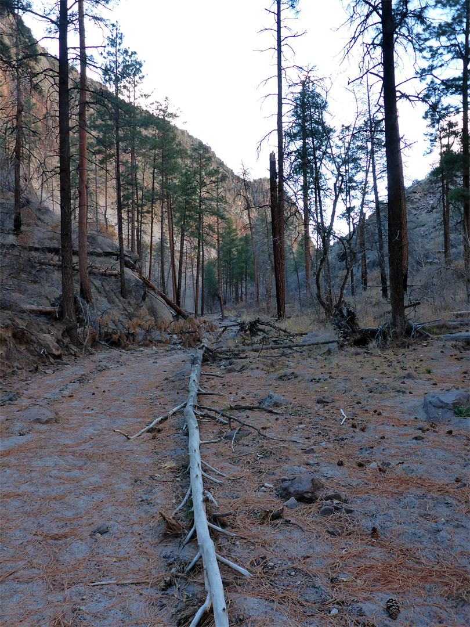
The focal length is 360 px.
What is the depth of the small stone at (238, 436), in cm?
368.4
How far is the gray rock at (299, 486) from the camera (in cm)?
247.5
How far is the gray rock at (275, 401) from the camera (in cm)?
451.2
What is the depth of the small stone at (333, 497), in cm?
237.3
